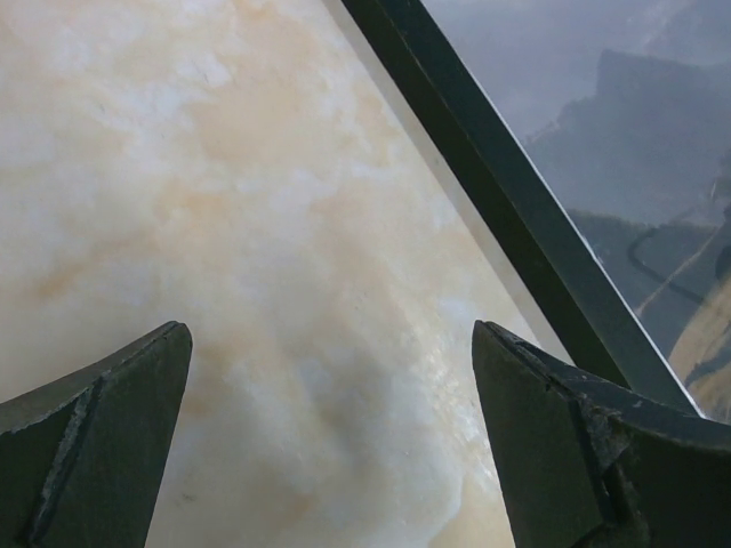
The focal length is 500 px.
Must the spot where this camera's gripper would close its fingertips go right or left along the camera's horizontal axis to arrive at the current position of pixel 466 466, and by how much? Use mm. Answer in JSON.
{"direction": "right", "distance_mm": 47}

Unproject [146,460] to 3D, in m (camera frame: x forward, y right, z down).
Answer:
(0.112, -0.052, 0.044)

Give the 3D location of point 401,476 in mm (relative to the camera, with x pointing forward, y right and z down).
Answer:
(172, 12, 70)

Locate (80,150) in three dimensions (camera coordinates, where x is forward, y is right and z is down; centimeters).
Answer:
(17.3, -10.5, -4.5)

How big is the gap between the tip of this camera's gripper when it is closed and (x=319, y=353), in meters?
0.030

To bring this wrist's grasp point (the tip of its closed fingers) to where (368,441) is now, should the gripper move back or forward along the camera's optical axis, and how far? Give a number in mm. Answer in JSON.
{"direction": "forward", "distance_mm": 23}

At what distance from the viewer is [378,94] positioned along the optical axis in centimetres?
22.0

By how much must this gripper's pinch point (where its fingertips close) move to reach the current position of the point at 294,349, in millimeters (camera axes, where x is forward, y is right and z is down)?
(25, -15, 8)

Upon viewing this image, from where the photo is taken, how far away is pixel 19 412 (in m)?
0.078

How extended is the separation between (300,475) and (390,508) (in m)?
0.033

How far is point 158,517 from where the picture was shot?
0.146 meters

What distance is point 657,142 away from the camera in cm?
24.7

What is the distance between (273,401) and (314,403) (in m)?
0.014

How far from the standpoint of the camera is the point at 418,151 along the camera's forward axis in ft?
0.711

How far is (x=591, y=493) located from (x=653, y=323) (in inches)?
5.95

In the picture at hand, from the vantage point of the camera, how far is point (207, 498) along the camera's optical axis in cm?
15.1

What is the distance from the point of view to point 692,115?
0.261 metres

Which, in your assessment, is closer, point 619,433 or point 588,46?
point 619,433

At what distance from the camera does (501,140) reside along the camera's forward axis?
0.206 metres

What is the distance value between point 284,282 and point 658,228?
0.169 metres

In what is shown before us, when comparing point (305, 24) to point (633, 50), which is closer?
point (305, 24)

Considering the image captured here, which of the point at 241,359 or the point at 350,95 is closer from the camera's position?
the point at 241,359

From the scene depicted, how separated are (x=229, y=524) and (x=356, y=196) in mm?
127

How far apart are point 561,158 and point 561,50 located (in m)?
0.063

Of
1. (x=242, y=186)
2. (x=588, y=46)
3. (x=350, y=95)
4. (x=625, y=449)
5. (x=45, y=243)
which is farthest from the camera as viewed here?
(x=588, y=46)

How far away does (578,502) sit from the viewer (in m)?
0.089

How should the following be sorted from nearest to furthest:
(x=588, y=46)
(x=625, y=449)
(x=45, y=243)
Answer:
(x=625, y=449) < (x=45, y=243) < (x=588, y=46)
